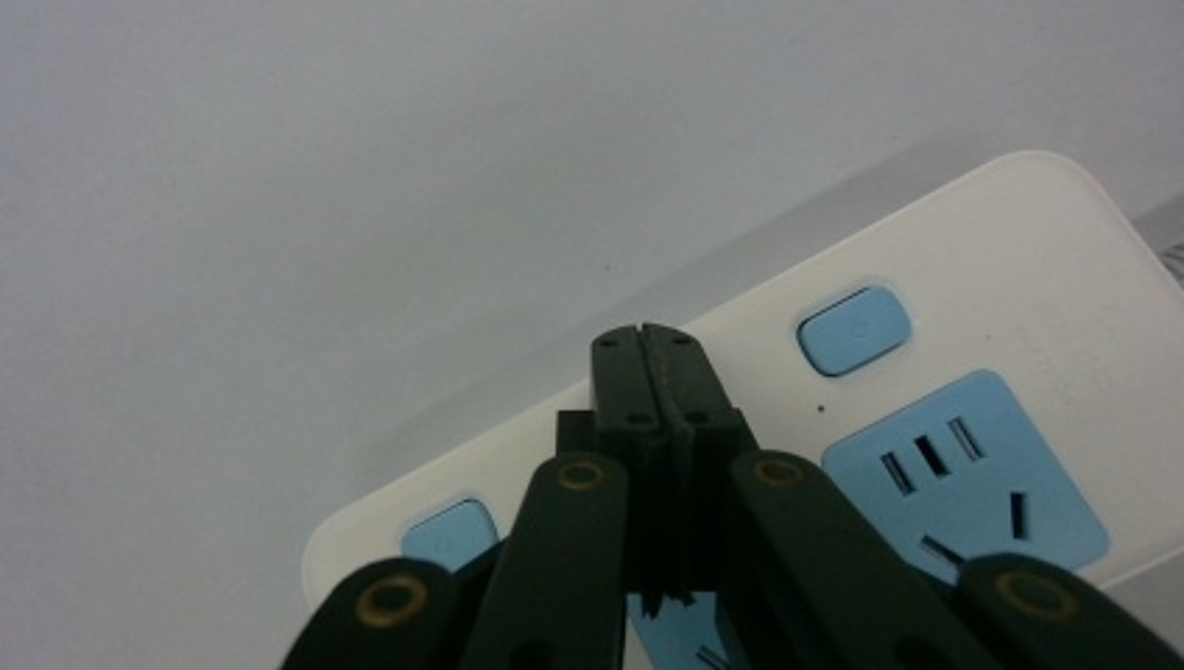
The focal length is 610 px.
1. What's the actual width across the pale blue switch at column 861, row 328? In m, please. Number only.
0.012
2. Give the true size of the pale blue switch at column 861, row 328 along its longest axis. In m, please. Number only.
0.019
